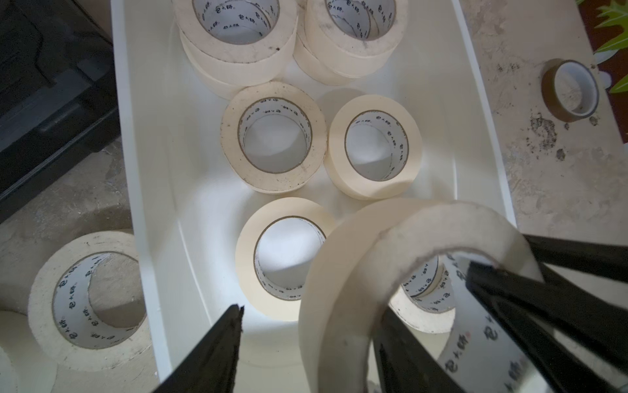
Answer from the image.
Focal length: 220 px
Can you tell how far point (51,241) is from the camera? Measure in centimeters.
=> ~23.0 cm
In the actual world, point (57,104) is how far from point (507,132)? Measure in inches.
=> ~21.1 in
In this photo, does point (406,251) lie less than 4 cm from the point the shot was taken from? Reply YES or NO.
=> NO
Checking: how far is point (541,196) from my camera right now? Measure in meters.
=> ~0.336 m
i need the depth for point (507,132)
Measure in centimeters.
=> ~33.9 cm
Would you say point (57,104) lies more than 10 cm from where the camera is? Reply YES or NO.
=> YES
